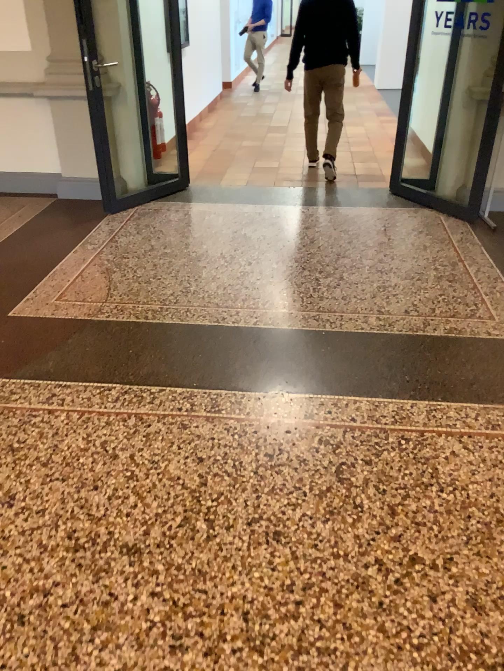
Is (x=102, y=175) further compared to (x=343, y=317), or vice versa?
(x=102, y=175)

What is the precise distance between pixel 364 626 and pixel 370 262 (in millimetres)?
2446

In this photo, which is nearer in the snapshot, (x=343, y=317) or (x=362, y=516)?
(x=362, y=516)

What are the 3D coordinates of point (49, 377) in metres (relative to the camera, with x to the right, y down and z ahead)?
(-0.89, 0.22, 2.46)

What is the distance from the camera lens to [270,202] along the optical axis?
457cm

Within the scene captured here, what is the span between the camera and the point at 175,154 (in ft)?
15.7

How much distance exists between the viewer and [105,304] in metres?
3.06

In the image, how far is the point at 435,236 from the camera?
156 inches

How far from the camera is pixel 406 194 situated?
468 cm

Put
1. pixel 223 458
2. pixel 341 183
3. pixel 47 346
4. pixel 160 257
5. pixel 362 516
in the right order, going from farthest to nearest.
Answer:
1. pixel 341 183
2. pixel 160 257
3. pixel 47 346
4. pixel 223 458
5. pixel 362 516

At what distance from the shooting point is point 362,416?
222 cm

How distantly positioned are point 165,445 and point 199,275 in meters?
1.51

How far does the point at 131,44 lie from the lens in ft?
14.3

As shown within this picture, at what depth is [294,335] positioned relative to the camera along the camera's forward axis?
2.76m

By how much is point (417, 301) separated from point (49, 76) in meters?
3.37

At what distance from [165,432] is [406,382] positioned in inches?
41.7

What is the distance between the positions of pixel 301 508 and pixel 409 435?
57cm

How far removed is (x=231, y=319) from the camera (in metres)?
2.90

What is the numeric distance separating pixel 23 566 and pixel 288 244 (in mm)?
2685

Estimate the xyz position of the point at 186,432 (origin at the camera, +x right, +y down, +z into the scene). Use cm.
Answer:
(-25, 40, 214)

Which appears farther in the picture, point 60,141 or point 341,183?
point 341,183

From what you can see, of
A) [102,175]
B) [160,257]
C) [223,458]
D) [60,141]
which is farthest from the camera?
[60,141]

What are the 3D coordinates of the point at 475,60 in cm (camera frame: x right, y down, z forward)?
(163, -195, 403)
